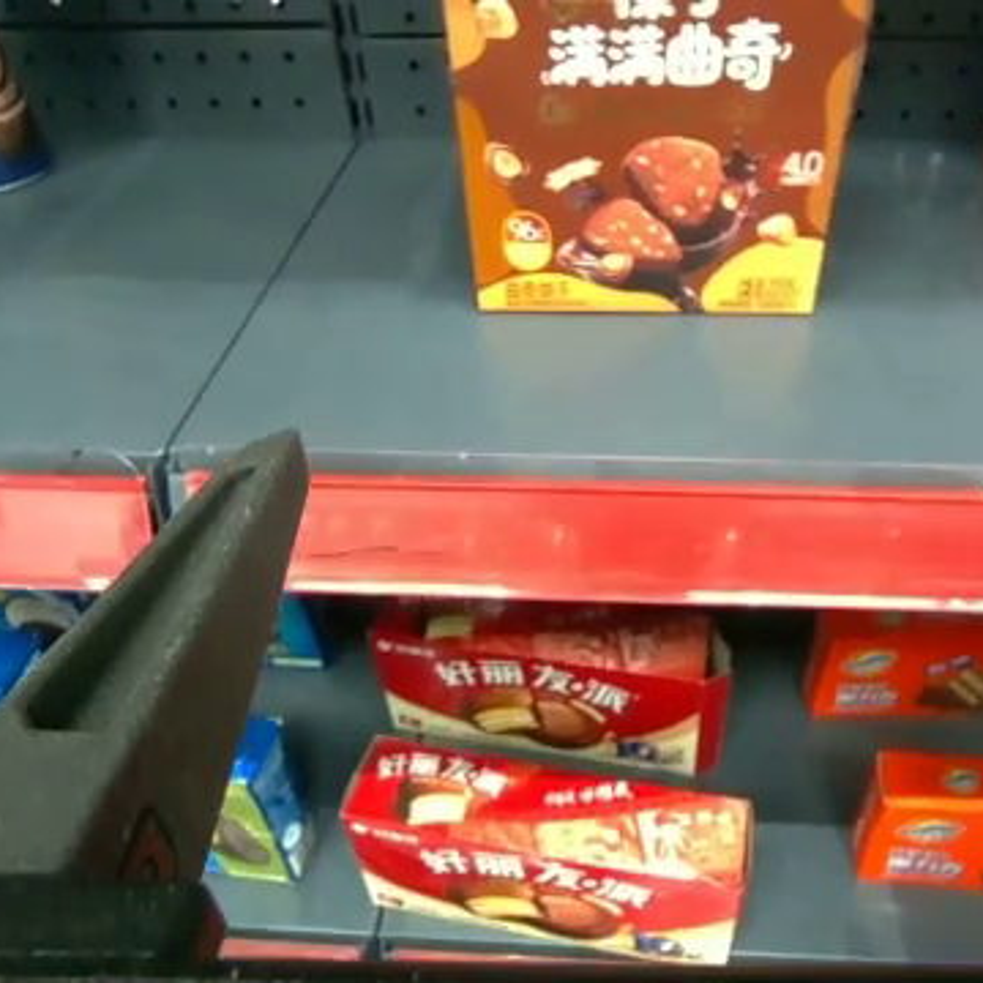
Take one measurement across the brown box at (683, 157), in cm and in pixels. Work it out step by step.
Actual size ≈ 13.5 cm
Opposite edges: (462, 157), (839, 157)
Size in pixels = 839 - 462 = 377 px
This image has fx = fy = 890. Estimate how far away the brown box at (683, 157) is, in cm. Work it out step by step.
Distance = focal length · actual size / size in pixels = 890 · 13.5 / 377 = 31.9 cm
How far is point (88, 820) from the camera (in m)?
0.068
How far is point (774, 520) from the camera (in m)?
0.291
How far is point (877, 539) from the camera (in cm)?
29.2
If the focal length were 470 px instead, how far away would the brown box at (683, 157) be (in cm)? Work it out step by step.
Distance = focal length · actual size / size in pixels = 470 · 13.5 / 377 = 16.8 cm
